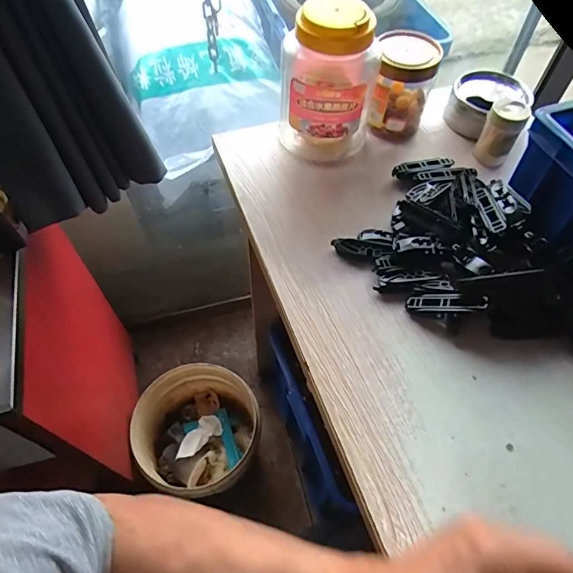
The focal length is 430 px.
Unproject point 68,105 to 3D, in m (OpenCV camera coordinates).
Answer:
(-0.326, -0.269, 0.640)

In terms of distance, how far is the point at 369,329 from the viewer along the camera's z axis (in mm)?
436

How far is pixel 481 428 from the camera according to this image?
38.6cm

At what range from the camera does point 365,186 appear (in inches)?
21.95

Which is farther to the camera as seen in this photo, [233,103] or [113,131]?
[233,103]

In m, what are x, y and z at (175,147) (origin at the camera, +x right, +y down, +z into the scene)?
(-0.273, -0.342, 1.055)

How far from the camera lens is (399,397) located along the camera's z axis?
40.0 cm

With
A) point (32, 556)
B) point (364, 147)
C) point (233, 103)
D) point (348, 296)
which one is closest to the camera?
point (32, 556)

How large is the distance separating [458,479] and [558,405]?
12.3 cm

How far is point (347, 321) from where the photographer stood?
442 millimetres

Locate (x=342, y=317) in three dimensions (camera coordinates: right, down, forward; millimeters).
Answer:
(58, 32, 445)

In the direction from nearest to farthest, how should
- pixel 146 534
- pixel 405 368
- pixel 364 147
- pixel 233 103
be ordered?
pixel 146 534
pixel 405 368
pixel 364 147
pixel 233 103

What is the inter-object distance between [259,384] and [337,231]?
768 millimetres

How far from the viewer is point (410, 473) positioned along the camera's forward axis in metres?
0.364

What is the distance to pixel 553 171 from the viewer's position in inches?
17.18

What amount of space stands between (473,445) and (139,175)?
580 millimetres

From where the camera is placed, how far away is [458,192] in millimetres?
498

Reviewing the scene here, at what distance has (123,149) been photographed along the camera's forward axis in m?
0.639

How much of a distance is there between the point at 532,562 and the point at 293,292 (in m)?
0.295

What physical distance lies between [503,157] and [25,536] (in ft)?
2.123

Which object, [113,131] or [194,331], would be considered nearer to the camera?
[113,131]

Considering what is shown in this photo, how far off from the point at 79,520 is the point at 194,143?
3.114 ft

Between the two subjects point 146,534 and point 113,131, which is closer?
point 146,534
